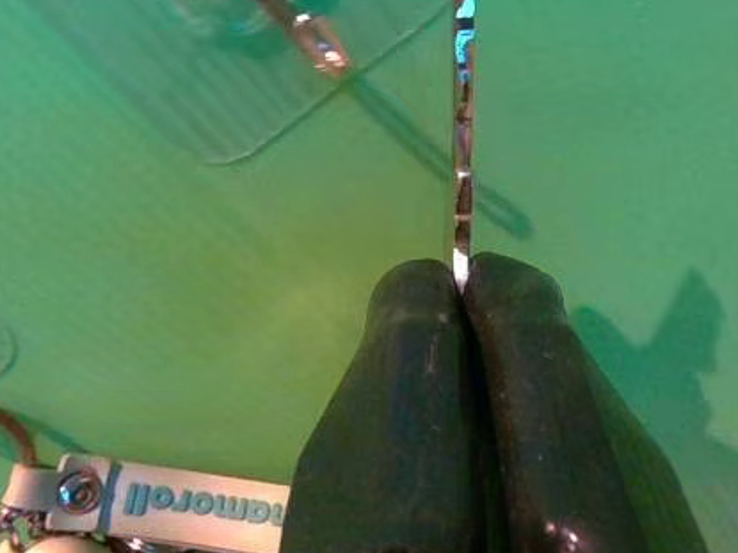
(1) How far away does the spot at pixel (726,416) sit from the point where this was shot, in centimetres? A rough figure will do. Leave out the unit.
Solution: 19
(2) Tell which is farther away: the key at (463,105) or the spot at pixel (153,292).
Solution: spot at pixel (153,292)
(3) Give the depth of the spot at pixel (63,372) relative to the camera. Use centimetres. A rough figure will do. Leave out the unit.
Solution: 15
